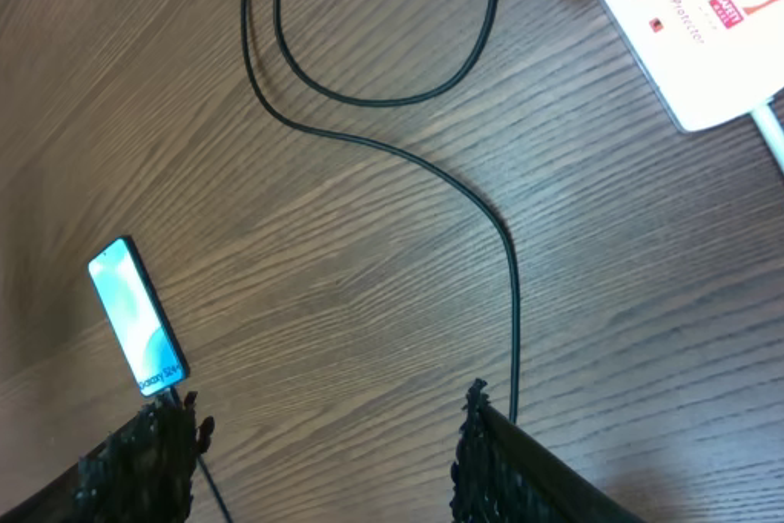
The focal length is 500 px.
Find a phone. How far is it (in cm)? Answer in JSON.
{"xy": [126, 292], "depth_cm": 51.1}
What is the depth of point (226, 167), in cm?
43.8
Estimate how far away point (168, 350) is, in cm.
49.1
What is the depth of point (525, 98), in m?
0.315
